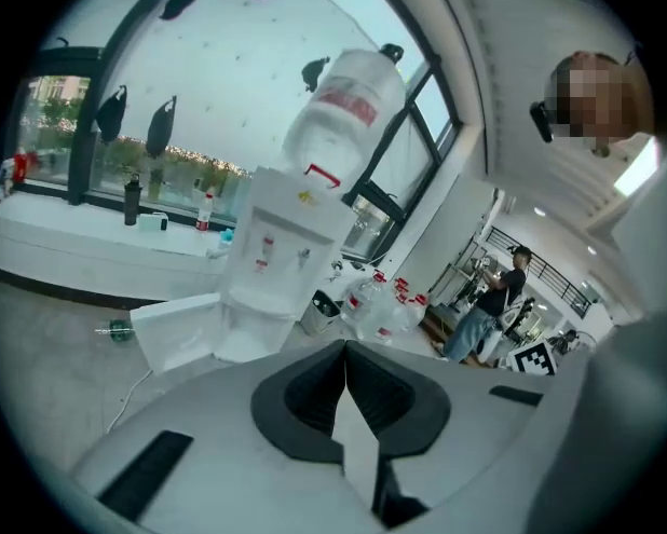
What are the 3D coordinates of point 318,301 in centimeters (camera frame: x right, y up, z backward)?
(-11.0, -25.9, -120.3)

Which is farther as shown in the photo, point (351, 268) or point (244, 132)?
point (351, 268)

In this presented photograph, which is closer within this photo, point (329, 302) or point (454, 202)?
point (329, 302)

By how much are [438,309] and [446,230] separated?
1618 millimetres

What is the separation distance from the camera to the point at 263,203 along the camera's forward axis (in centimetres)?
39.1

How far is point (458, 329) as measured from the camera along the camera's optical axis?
54.96 inches

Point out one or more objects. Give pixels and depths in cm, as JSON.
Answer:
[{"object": "person", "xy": [489, 307], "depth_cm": 117.4}, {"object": "dispenser", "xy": [277, 258], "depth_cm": 51.7}]

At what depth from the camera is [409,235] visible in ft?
5.760

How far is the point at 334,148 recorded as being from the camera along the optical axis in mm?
397

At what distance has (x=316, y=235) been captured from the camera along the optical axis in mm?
473

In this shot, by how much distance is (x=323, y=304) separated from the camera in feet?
3.894

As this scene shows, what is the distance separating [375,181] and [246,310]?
52.80 inches

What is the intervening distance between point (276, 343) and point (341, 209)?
69.4cm

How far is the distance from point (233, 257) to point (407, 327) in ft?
4.928

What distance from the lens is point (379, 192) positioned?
1.349m

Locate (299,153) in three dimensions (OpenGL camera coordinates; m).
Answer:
(-0.098, 0.318, -0.399)

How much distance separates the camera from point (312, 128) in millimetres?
364

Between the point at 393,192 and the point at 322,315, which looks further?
the point at 393,192
